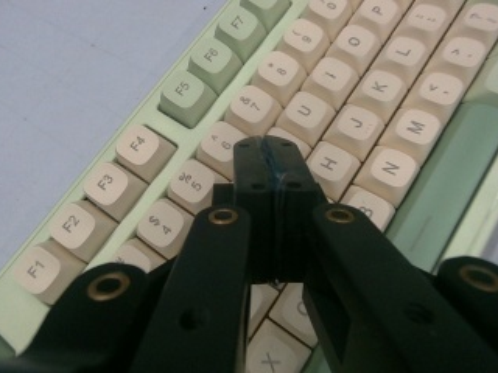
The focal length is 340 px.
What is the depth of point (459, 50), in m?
0.129
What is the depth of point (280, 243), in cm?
8.7
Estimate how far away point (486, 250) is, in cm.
13.0
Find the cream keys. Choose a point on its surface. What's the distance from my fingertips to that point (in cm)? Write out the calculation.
Where the fingertips would meet: at (259, 172), depth ≈ 10.8 cm
Cream keys: at (335, 165), depth ≈ 12.1 cm
Forward = object depth - fingertip depth = 12.1 - 10.8 = 1.3 cm
Right of the fingertips ≈ 2.8 cm
Down from the fingertips ≈ -0.3 cm
Distance = √(forward² + right² + down²) = √(1.3² + 2.8² + (-0.3)²) = 3.1 cm
